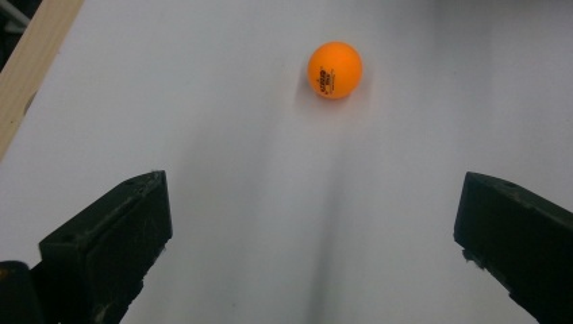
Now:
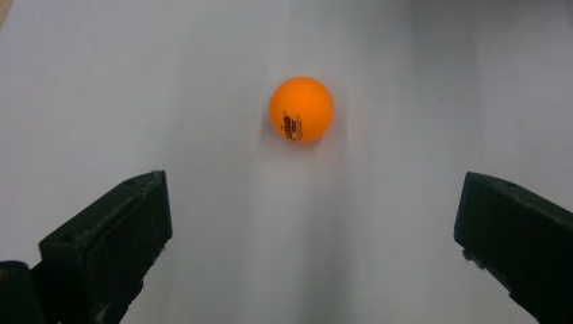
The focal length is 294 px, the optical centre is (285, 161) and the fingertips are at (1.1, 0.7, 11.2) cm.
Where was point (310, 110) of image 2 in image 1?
[342, 66]
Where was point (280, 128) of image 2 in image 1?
[315, 82]
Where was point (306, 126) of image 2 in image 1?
[338, 80]
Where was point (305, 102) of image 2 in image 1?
[339, 60]
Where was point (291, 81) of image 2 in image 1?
[328, 44]
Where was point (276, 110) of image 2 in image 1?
[313, 66]
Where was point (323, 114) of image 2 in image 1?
[353, 71]
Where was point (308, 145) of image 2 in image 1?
[337, 103]
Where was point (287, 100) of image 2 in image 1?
[323, 58]
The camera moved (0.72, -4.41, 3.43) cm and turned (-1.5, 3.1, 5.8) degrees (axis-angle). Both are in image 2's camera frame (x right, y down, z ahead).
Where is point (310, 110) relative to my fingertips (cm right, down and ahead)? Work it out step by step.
Same point in image 1: (342, 66)
Lens distortion: small
Corrected for the turn = (342, 66) rotated by (1.5, -3.1, -5.8) degrees = (316, 54)
Disparity in y = 54 - 110 = -56 px
Pixels from centre = 54 - 161 = -107 px
Depth = (focal length · move down - pixels from centre · move ahead) / disparity = (294 · (-4.41) - (-107) · 3.43) / (-56) = (-1296.54 - (-367.01)) / (-56) = -929.53 / (-56) = 16.6 cm
Right of the camera = (x - centre x) · depth / focal length = (310 - 285) · 16.6 / 294 = 1.4 cm
Down from the camera = (y - centre y) · depth / focal length = (110 - 161) · 16.6 / 294 = -2.9 cm
Offset = (right, down, depth) - fingertips = (1.4, -2.9, 16.6) - (1.1, 0.7, 11.2) = (0.3, -3.6, 5.4) cm
Between the fingers? no
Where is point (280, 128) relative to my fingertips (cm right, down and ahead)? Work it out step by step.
Same point in image 1: (315, 82)
Lens distortion: small
Corrected for the turn = (315, 82) rotated by (1.5, -3.1, -5.8) degrees = (291, 72)
Disparity in y = 72 - 128 = -56 px
Pixels from centre = 72 - 161 = -89 px
Depth = (focal length · move down - pixels from centre · move ahead) / disparity = (294 · (-4.41) - (-89) · 3.43) / (-56) = (-1296.54 - (-305.27)) / (-56) = -991.27 / (-56) = 17.7 cm
Right of the camera = (x - centre x) · depth / focal length = (280 - 285) · 17.7 / 294 = -0.3 cm
Down from the camera = (y - centre y) · depth / focal length = (128 - 161) · 17.7 / 294 = -2.0 cm
Offset = (right, down, depth) - fingertips = (-0.3, -2.0, 17.7) - (1.1, 0.7, 11.2) = (-1.4, -2.7, 6.5) cm
Between the fingers? no
